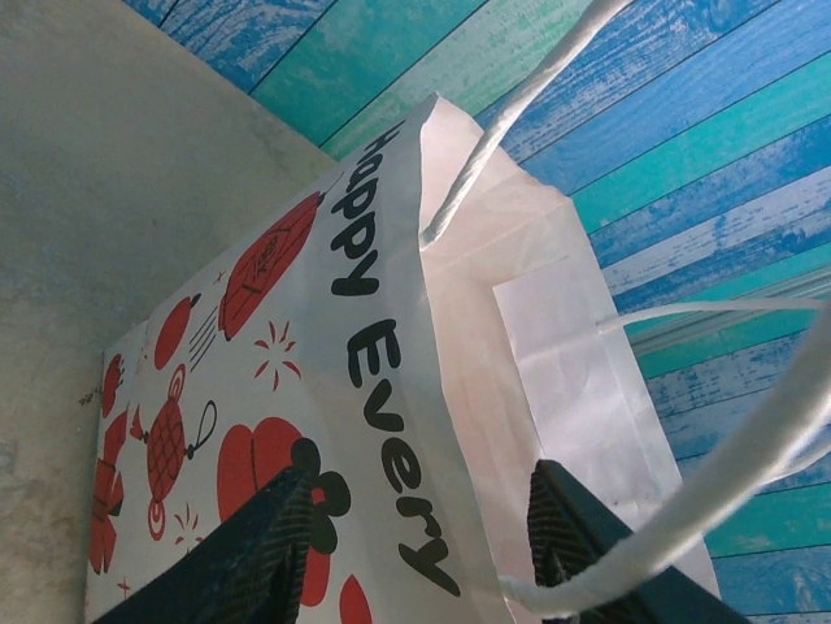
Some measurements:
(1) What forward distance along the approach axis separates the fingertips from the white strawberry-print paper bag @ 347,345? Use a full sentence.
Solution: Measured along the approach axis, the fingertips are short of the white strawberry-print paper bag @ 347,345 by 1.6 in.
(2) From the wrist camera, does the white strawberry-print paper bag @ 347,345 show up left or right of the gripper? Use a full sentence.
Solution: To center on the white strawberry-print paper bag @ 347,345, the arm must translate left.
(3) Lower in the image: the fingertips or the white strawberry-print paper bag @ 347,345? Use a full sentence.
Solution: The fingertips are lower in the image.
